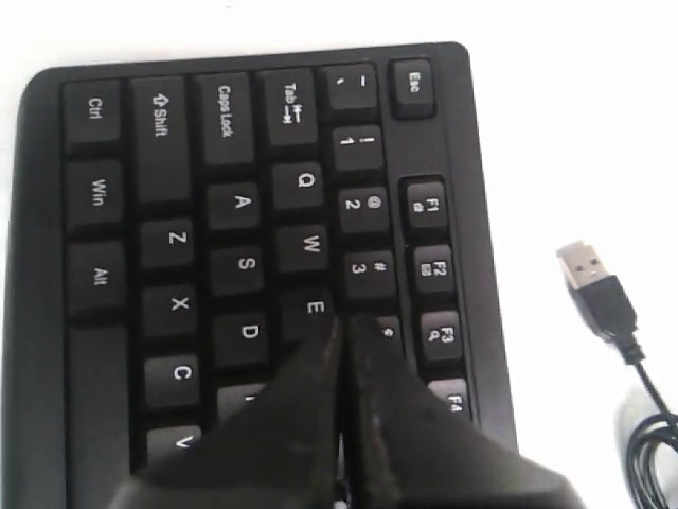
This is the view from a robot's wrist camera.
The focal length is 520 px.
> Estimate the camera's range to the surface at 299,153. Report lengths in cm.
16 cm
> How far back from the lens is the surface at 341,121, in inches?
6 in
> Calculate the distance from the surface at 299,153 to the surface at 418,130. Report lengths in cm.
4 cm
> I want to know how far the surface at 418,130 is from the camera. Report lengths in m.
0.16 m
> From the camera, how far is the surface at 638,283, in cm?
18 cm
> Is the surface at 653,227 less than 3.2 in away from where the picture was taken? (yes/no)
no
